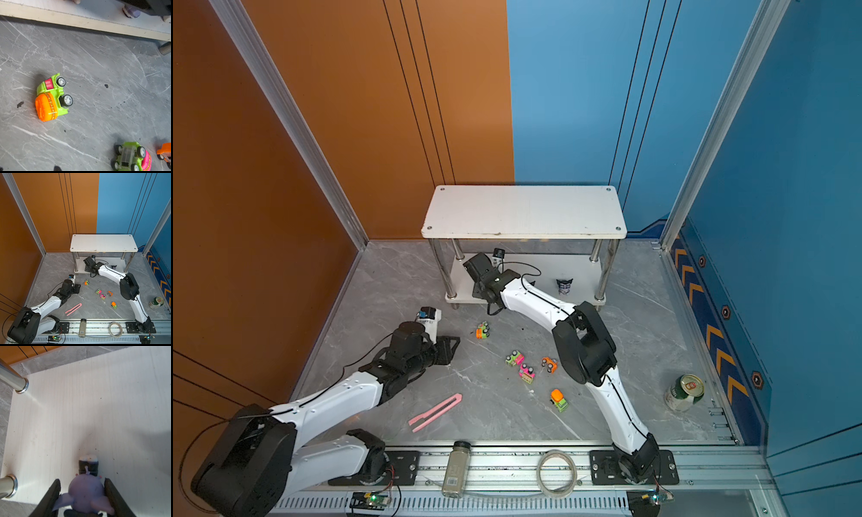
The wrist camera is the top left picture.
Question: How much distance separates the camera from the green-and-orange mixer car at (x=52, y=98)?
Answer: Depth: 0.172 m.

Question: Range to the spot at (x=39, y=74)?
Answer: The spot at (x=39, y=74) sits about 0.202 m away.

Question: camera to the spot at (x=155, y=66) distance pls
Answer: It's about 0.422 m away.

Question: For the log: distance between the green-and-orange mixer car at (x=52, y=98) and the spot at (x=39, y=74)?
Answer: The distance is about 0.048 m.

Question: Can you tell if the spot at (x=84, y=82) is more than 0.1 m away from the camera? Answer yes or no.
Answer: Yes.

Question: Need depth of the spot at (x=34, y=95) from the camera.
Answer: The spot at (x=34, y=95) sits about 0.186 m away.

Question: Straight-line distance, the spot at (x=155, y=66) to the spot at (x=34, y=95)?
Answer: Straight line: 0.316 m.

